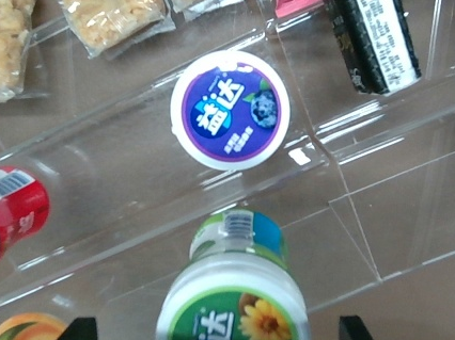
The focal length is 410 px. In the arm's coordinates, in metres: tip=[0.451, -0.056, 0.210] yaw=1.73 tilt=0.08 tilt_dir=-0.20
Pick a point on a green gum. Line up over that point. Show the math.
Green gum: at (234, 326)
Where the gripper would land: (222, 320)
Offset right in the picture ≈ 0.006 m
Offset up in the picture ≈ 0.005 m
Picture right, in the arm's axes = (cos(yaw), sin(yaw)) = (cos(1.73), sin(1.73)) = (-0.159, 0.987)
Picture up, in the arm's axes = (-sin(yaw), cos(yaw)) = (-0.987, -0.159)
Move = offset right × picture right + offset up × picture up = 0.006 × (-0.159, 0.987) + 0.005 × (-0.987, -0.159) = (-0.006, 0.005) m
Target = tip + move = (0.451, -0.056) + (-0.006, 0.005) = (0.445, -0.051) m
Length of the move = √((-0.006)² + 0.005²) = 0.008 m
Lined up before moving (within 0.02 m)? 0.008 < 0.02, so yes
